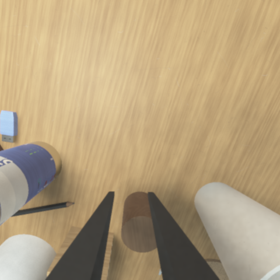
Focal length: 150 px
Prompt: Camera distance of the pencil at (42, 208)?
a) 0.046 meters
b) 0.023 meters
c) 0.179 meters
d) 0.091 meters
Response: c

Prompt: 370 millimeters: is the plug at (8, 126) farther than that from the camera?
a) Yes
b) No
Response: b

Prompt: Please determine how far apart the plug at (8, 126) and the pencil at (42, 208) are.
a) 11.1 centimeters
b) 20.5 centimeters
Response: a

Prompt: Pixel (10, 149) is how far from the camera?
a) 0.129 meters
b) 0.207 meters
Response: a

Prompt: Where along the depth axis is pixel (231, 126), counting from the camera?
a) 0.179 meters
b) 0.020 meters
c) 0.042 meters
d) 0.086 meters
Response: a

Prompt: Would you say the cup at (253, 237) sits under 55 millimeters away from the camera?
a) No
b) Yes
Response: a

